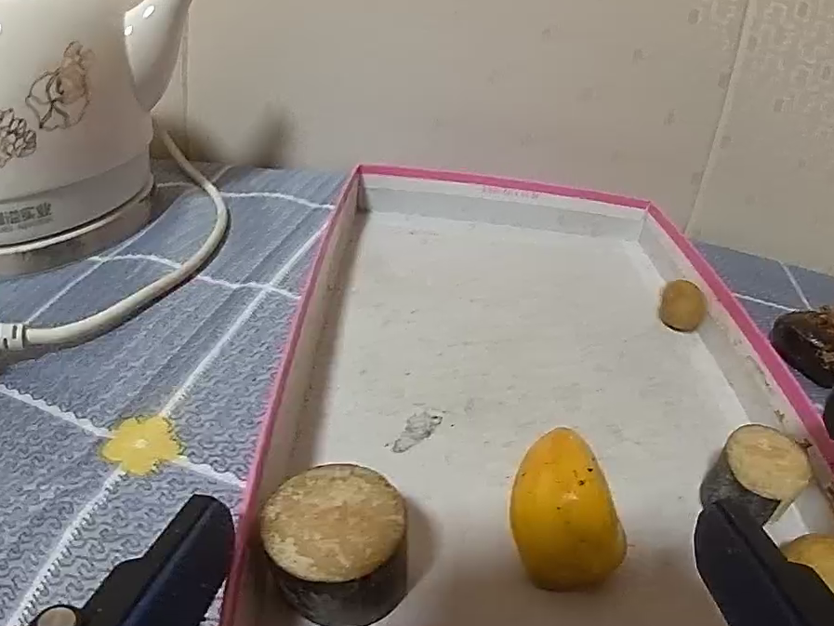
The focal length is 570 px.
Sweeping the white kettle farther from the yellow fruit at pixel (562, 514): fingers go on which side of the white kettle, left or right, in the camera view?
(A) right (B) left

A

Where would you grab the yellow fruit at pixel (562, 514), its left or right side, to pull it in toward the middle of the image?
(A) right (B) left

B

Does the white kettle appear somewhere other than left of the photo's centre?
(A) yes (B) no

B

